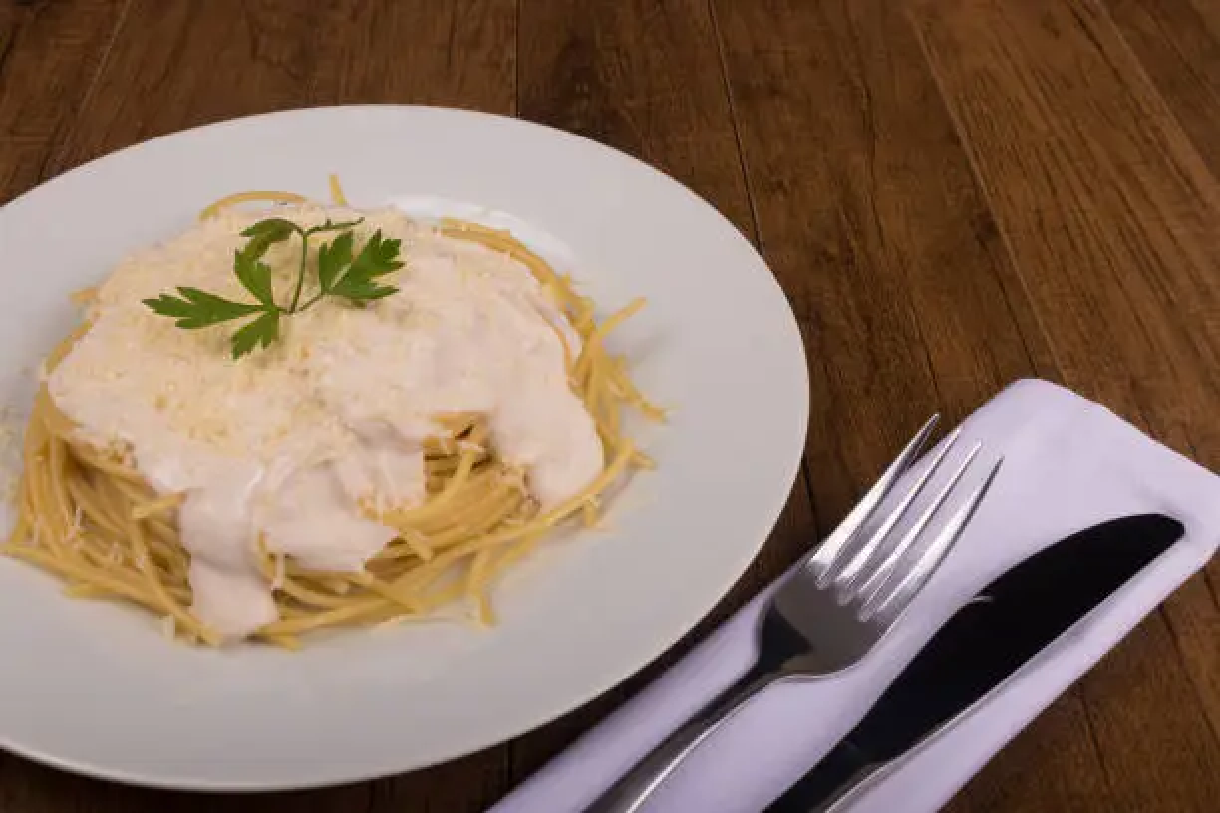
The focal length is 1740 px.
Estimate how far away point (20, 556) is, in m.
0.44
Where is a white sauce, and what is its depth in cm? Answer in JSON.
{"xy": [319, 399], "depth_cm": 44.6}
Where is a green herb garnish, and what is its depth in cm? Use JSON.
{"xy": [258, 281], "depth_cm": 45.8}
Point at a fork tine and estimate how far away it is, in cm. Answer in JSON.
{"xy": [868, 505], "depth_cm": 46.8}
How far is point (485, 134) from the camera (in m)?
0.56
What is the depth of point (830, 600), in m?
0.45
